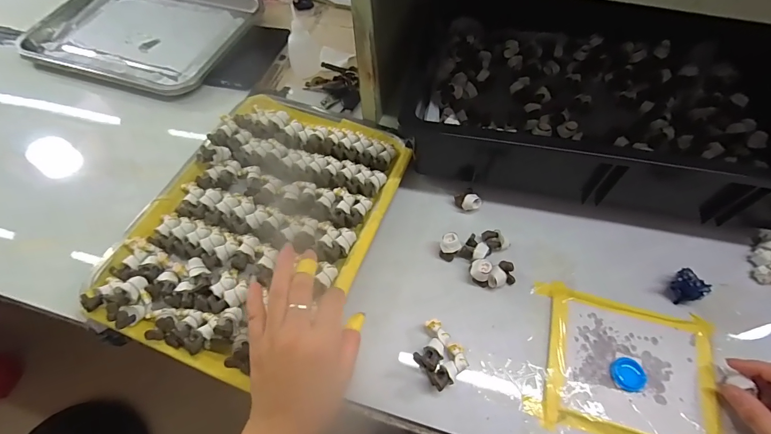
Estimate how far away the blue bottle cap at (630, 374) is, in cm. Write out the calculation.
Edge pixels: (610, 374), (646, 374)
Physical size ≈ 3.4 cm
Size in the image = 646 - 610 = 36 px
Focal length ≈ 370 px
Depth = focal length * physical size / size in the image = 370 * 3.4 / 36 = 34.9 cm
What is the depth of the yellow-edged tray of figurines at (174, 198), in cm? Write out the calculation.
Edge pixels: (358, 122), (152, 349)
Physical size ≈ 35.4 cm
Size in the image = sqrt((358 - 152)^2 + (349 - 122)^2) = 307 px
Depth = focal length * physical size / size in the image = 370 * 35.4 / 307 = 42.7 cm
